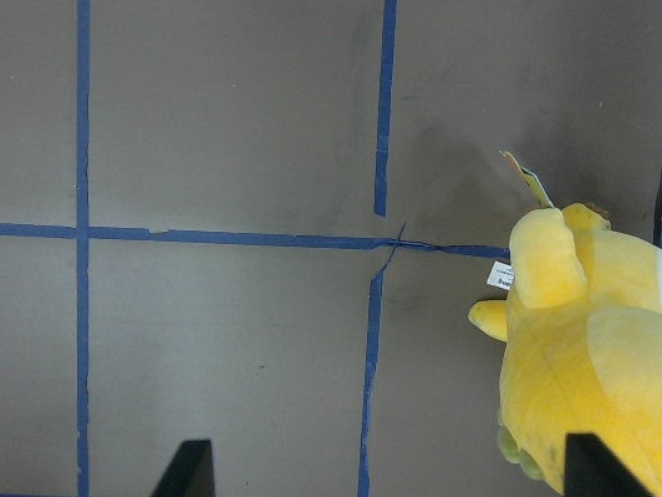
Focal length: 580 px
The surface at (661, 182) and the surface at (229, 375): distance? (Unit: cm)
38.9cm
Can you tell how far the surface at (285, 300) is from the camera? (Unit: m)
0.479m
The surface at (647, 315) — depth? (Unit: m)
0.297m
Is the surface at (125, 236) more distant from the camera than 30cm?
yep
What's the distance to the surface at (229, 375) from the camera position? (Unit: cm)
48.7cm
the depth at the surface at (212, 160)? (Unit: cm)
46.7cm
